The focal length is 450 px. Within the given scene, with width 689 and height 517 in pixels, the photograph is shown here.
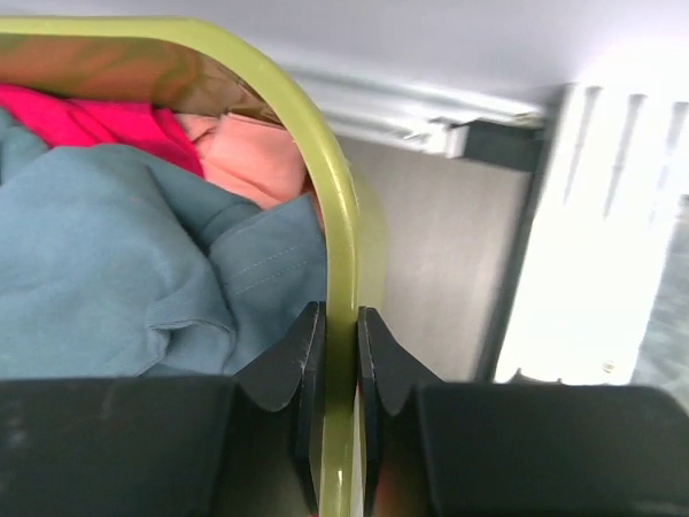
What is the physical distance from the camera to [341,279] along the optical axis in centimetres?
12.4

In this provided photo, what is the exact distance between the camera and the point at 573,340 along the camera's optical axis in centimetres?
32.5

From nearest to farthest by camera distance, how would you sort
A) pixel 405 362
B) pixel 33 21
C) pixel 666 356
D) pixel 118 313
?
pixel 405 362
pixel 33 21
pixel 118 313
pixel 666 356

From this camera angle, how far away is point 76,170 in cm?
19.5

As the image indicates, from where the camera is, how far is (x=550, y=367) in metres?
0.327

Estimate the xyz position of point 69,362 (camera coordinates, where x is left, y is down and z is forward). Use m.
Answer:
(0.119, 0.045, 0.194)

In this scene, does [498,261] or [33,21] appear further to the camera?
[498,261]

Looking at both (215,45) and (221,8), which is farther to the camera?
(221,8)

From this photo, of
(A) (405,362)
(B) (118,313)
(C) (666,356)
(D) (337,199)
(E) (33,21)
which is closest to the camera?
(A) (405,362)

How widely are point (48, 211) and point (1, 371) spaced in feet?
0.240

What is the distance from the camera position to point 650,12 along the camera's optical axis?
240mm

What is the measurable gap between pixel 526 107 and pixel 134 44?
0.303 metres

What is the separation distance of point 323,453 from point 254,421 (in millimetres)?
85

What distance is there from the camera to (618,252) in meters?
0.322

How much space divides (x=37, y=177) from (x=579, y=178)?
33.5 centimetres

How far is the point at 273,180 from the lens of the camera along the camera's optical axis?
0.699ft

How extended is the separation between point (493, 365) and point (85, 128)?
30.4 cm

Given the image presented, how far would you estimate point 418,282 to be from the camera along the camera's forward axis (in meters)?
0.347

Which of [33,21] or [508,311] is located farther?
[508,311]

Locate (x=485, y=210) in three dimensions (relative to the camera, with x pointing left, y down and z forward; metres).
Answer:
(-0.108, -0.036, 0.343)

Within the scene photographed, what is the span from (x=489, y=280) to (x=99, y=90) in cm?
27.7

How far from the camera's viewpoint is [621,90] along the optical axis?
322mm

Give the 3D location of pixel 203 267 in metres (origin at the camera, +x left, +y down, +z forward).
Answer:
(0.059, 0.004, 0.191)
